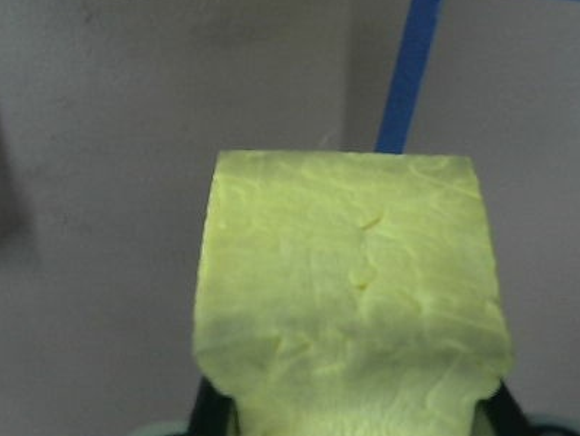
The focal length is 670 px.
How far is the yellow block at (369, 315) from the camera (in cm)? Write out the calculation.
Actual size ~ 5.7 cm
Endpoints: (194, 315), (502, 315)
Size in the image = 502 - 194 = 308 px
Depth = focal length * actual size / size in the image = 670 * 5.7 / 308 = 12.4 cm
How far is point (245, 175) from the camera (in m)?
0.15
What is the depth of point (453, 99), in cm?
22.7
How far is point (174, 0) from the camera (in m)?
0.21
